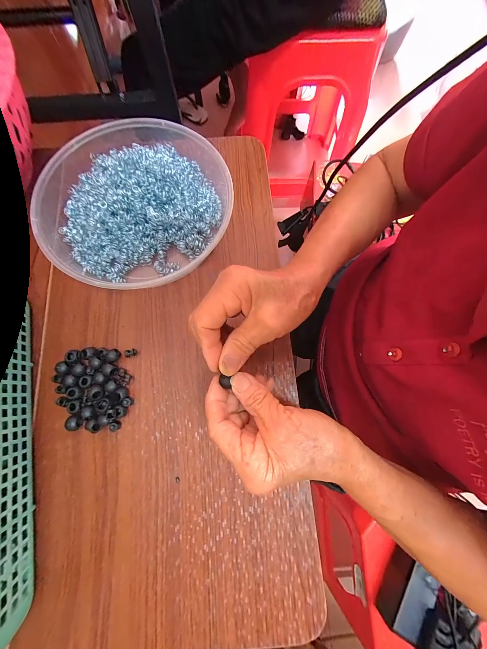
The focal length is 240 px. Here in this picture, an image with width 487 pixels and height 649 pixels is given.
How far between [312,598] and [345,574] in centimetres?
64.3

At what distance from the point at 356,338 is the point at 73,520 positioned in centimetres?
35.1

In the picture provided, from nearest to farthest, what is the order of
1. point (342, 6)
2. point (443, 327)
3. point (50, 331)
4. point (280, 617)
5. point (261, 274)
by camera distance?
point (261, 274) → point (443, 327) → point (280, 617) → point (50, 331) → point (342, 6)

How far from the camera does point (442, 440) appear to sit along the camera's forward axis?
19.0cm

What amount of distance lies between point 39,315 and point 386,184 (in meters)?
0.413

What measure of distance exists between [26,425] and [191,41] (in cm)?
83.0

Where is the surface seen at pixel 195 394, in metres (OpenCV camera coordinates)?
(-0.054, 0.079, 0.266)

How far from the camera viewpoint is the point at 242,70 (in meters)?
0.637

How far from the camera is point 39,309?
28.5 centimetres

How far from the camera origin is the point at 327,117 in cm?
100.2

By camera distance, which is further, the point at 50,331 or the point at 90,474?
the point at 50,331

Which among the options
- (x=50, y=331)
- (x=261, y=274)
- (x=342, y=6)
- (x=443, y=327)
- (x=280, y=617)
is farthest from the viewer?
(x=342, y=6)

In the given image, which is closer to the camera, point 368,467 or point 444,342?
point 368,467

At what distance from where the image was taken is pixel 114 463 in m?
0.248

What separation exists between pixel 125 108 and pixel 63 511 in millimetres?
605

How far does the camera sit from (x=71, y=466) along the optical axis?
24.5 centimetres

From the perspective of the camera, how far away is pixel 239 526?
9.09 inches

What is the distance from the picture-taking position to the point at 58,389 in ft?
0.846

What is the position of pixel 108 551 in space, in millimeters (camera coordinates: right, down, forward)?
(-130, 219, 227)

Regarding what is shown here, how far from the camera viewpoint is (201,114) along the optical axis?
118.9cm

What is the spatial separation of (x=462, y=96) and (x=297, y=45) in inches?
22.05

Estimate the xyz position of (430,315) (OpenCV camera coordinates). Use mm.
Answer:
(156, -7, 196)

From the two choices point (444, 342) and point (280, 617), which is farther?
point (280, 617)
